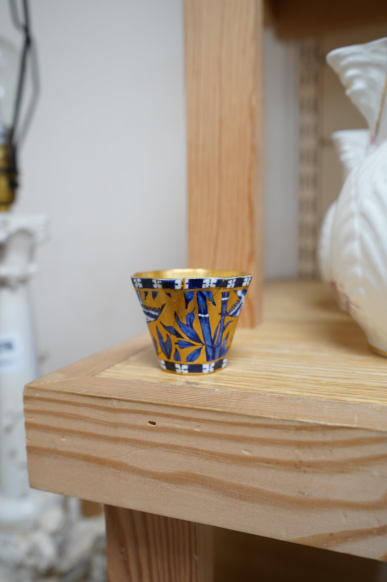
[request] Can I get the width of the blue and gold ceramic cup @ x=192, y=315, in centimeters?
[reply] 4.9 cm.
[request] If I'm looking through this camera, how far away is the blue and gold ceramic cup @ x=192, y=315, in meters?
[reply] 0.266 m.
